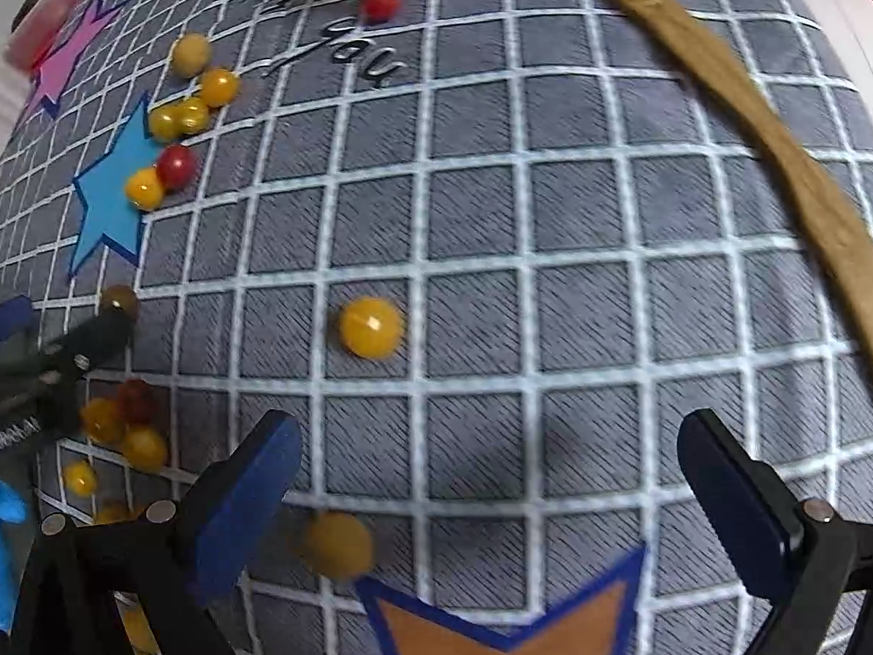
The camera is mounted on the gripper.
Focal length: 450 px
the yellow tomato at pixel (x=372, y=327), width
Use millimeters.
~23 millimeters
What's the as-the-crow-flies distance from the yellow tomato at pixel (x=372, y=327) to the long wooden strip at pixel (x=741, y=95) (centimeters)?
~17.7 centimeters
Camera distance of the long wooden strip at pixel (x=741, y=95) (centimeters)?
~16.0 centimeters
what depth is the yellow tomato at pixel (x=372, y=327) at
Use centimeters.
~14.8 centimeters
